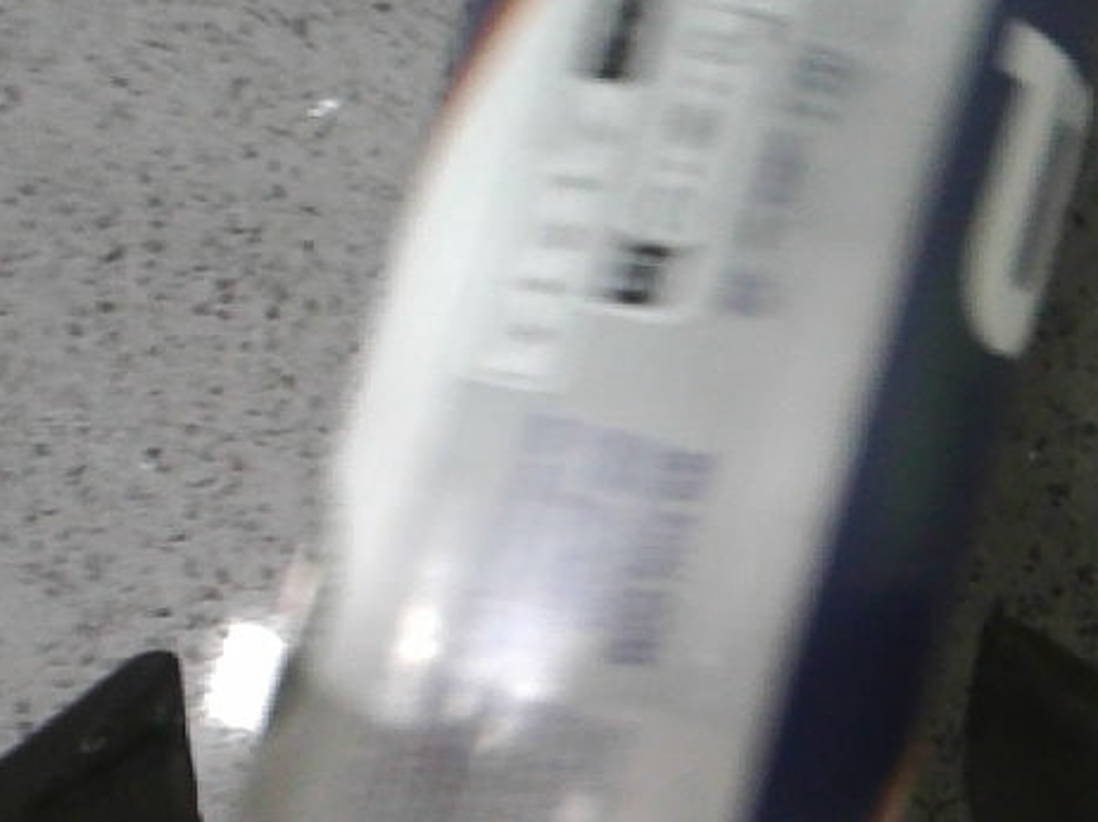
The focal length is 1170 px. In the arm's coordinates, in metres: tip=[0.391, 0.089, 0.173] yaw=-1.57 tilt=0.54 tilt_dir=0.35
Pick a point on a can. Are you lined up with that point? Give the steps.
Can: at (733, 222)
Spot straight below the gripper: (588, 723)
Offset right in the image ≈ 0.017 m
Offset up in the image ≈ 0.046 m
Image right, in the arm's axes = (cos(yaw), sin(yaw)) = (cos(-1.57), sin(-1.57)) = (0.001, -1.000)
Image up, in the arm's axes = (-sin(yaw), cos(yaw)) = (1.000, 0.001)
Move = offset right * image right + offset up * image up = 0.017 * (0.001, -1.000) + 0.046 * (1.000, 0.001) = (0.046, -0.017) m
Goal = tip + move = (0.391, 0.089) + (0.046, -0.017) = (0.437, 0.072) m
Length of the move = sqrt(0.046^2 + (-0.017)^2) = 0.049 m
Lined up (within 0.02 m)? 0.049 >= 0.02, so no
